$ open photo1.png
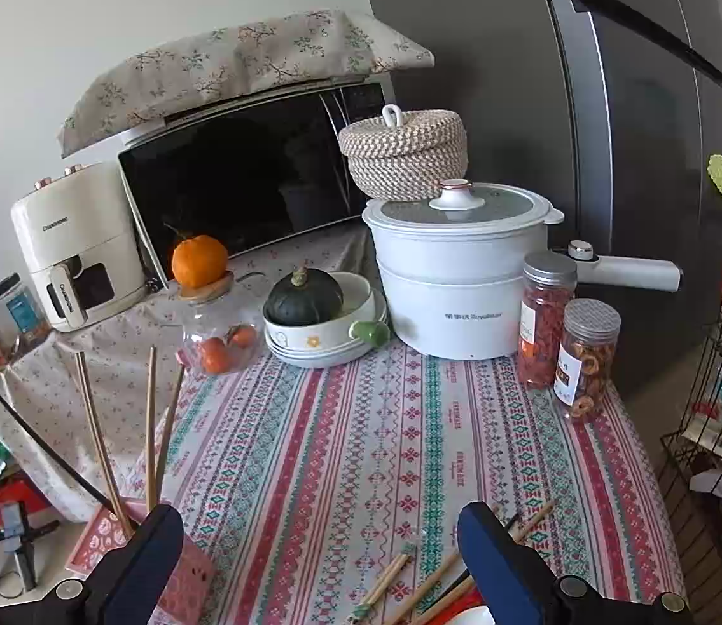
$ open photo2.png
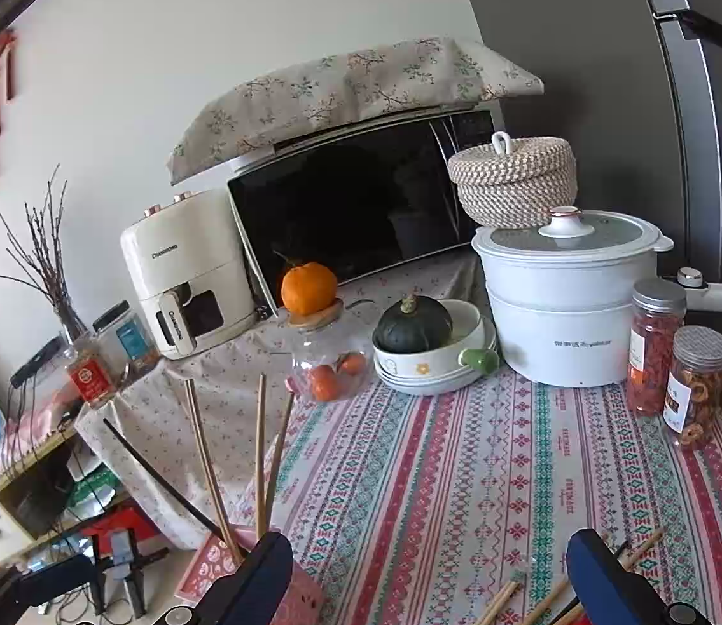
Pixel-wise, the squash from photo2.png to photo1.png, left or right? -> Left
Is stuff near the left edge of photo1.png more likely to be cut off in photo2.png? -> No
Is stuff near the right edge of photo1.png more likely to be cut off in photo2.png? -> Yes
